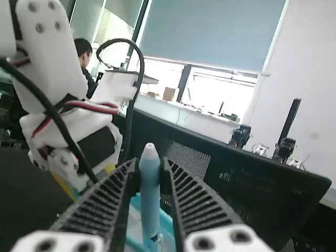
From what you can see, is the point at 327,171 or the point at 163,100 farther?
the point at 163,100

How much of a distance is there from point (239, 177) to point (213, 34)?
216.4cm

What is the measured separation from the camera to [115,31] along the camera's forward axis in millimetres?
2966

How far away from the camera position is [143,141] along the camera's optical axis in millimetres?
568

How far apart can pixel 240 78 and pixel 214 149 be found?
187.8 centimetres

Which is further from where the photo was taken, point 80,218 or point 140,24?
point 140,24

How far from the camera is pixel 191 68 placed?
8.317ft

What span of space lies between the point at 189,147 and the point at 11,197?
1.110 feet

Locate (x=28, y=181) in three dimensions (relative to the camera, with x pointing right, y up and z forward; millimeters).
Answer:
(-263, -114, 460)

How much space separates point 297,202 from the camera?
0.441m

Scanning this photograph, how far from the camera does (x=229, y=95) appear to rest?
225.7cm

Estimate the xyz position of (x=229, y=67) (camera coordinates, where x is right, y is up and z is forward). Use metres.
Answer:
(0.606, 0.515, 2.233)

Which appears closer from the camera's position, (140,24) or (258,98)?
(258,98)

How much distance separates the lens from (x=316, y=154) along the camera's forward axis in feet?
5.591

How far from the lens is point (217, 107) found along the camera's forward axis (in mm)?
2322

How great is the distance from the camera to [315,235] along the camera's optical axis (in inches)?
39.50

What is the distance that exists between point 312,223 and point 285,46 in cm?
147.0

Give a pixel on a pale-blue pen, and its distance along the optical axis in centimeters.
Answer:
[148,184], 12.3 centimeters
